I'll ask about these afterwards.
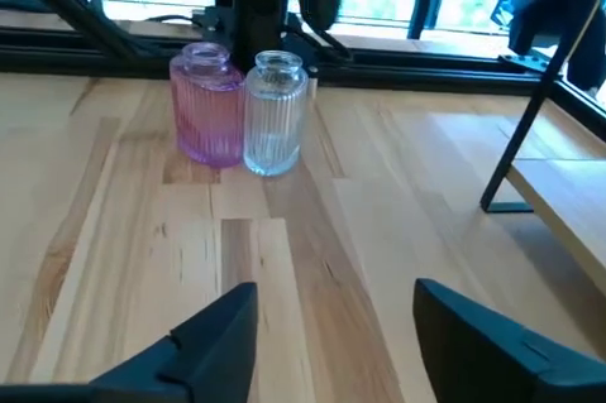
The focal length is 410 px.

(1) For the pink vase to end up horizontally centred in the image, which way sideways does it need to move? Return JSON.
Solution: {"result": "right"}
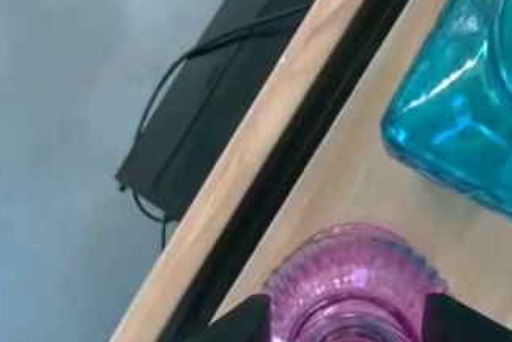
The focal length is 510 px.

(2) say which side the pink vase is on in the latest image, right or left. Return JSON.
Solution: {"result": "right"}
